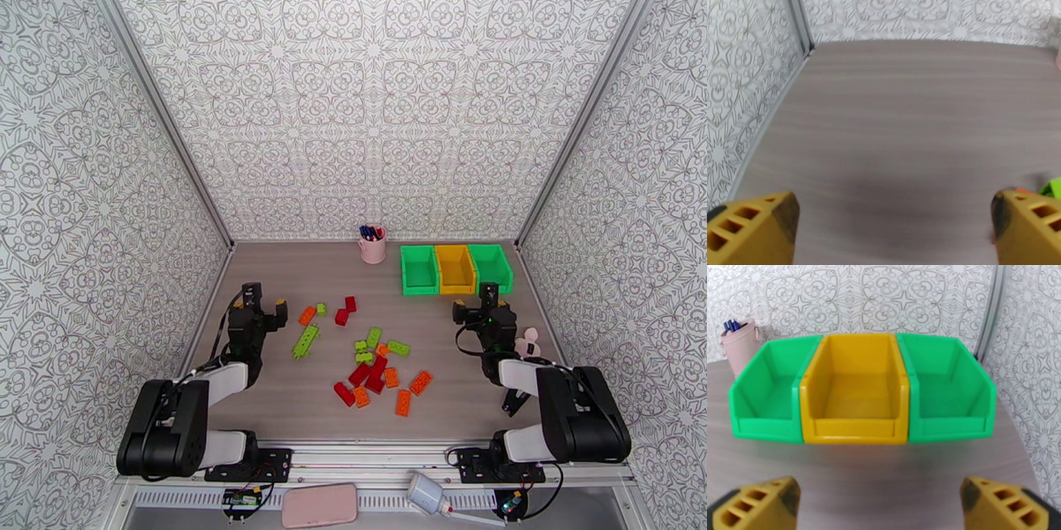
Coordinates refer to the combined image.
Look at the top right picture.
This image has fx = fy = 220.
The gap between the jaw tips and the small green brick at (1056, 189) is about 18.1 cm.
